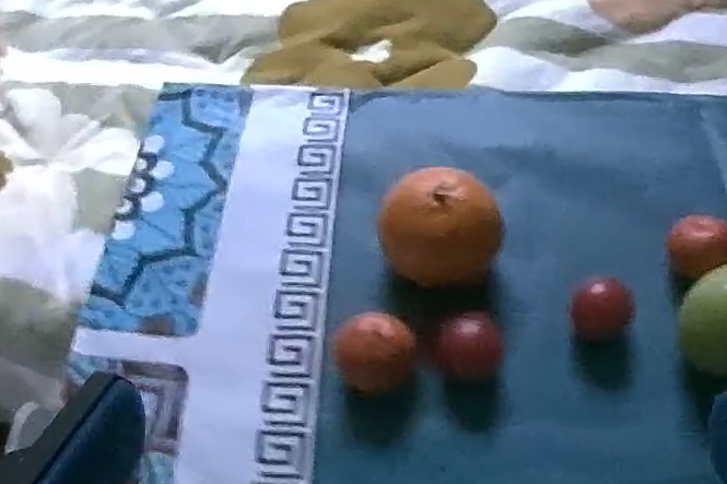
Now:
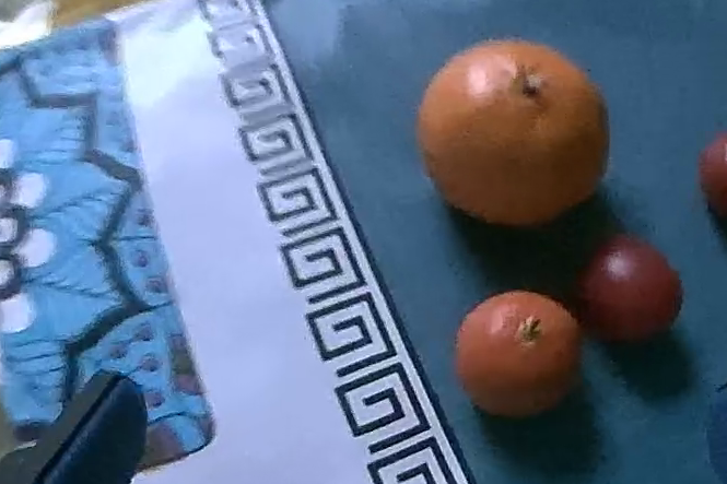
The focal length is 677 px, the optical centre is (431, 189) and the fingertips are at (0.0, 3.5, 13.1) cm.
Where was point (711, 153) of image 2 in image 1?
[584, 284]
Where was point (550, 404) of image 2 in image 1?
[382, 393]
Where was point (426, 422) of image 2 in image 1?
[310, 373]
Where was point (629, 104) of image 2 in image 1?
[554, 239]
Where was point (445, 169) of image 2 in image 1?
[382, 233]
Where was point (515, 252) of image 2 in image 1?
[411, 298]
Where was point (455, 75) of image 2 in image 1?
[412, 179]
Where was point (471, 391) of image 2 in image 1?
[337, 365]
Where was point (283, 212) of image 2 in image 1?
[295, 232]
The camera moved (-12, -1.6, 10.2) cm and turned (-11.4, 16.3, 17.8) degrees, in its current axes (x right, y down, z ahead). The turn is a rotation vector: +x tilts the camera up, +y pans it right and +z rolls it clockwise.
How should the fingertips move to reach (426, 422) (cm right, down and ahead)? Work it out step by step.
Match in image 1: (310, 373)
Lens distortion: small
Corrected for the turn = (310, 373) rotated by (11.4, -16.3, -17.8) degrees = (154, 304)
Parallax in x = 154 - 426 = -272 px
Pixels from centre = 154 - 431 = -277 px
Depth = (focal length * move right - pixels from centre * move ahead) / parallax = (677 * (-12) - (-277) * 10.2) / (-272) = (-8124 - (-2825.4)) / (-272) = -5298.6 / (-272) = 19.5 cm
Right of the camera ~ -0.1 cm
Down from the camera ~ 7.0 cm
From the fingertips = (right, down, depth) - fingertips = (-0.1, 7.0, 19.5) - (0.0, 3.5, 13.1) = (-0.1, 3.5, 6.4) cm
Between the fingers? no
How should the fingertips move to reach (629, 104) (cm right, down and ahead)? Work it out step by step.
Match in image 1: (554, 239)
Lens distortion: small
Corrected for the turn = (554, 239) rotated by (11.4, -16.3, -17.8) degrees = (351, 95)
Parallax in x = 351 - 629 = -278 px
Pixels from centre = 351 - 431 = -80 px
Depth = (focal length * move right - pixels from centre * move ahead) / parallax = (677 * (-12) - (-80) * 10.2) / (-278) = (-8124 - (-816)) / (-278) = -7308 / (-278) = 26.3 cm
Right of the camera ~ 8.0 cm
Down from the camera ~ -3.4 cm
From the fingertips = (right, down, depth) - fingertips = (8.0, -3.4, 26.3) - (0.0, 3.5, 13.1) = (8.0, -6.9, 13.2) cm
Between the fingers? no
